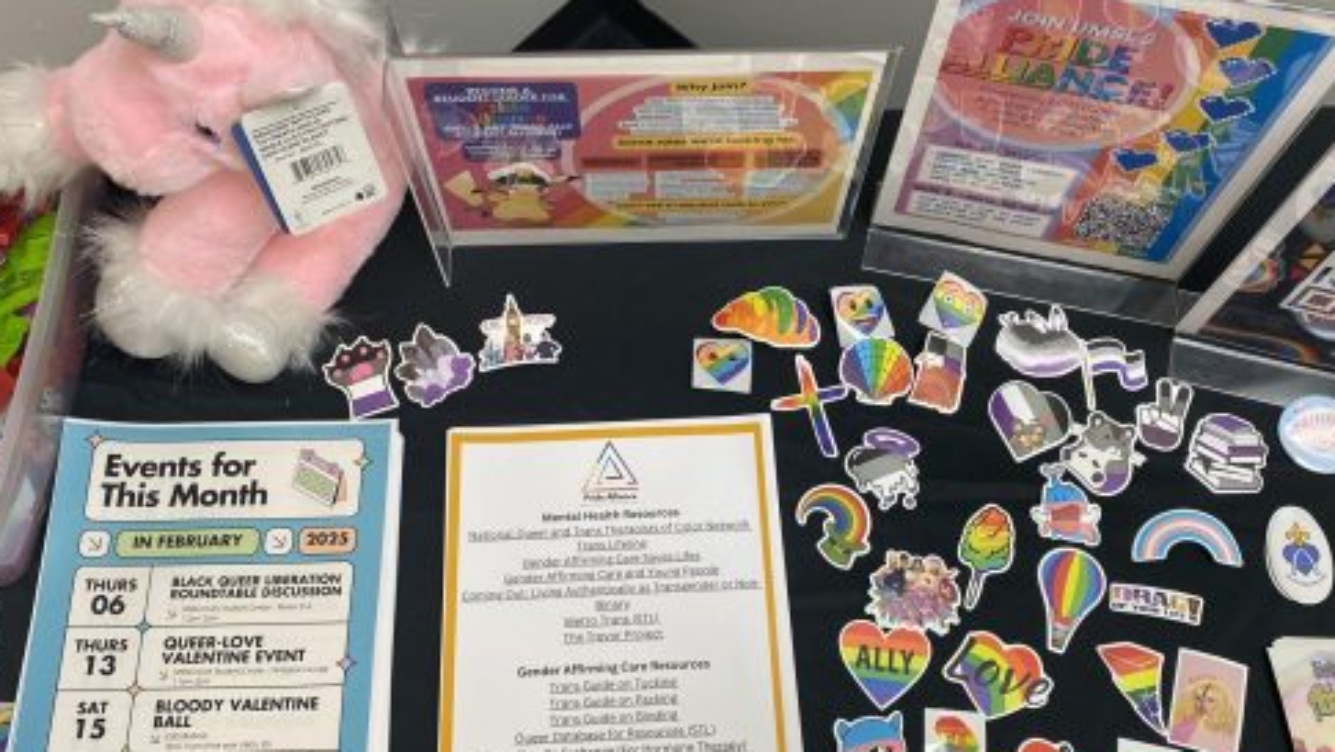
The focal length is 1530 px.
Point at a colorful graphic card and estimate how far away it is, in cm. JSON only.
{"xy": [1099, 114], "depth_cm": 69.1}
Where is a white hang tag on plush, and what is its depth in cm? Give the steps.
Pixel: (312, 158)
Endpoints: (268, 106), (353, 210)
Apparent span = sqrt((353 - 268)**2 + (210 - 106)**2) = 134 px
Physical span ~ 6.2 cm
Distance = focal length * physical span / apparent span = 1530 * 6.2 / 134 = 70.8 cm
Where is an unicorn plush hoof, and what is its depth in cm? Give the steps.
Pixel: (144, 301)
Endpoints: (92, 235), (191, 359)
Apparent span = sqrt((191 - 92)**2 + (359 - 235)**2) = 159 px
Physical span ~ 7.6 cm
Distance = focal length * physical span / apparent span = 1530 * 7.6 / 159 = 73.1 cm
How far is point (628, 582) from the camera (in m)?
0.712
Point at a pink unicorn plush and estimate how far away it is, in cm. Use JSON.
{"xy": [185, 141], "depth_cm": 68.9}
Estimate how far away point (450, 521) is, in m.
0.725
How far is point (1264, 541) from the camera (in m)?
0.726
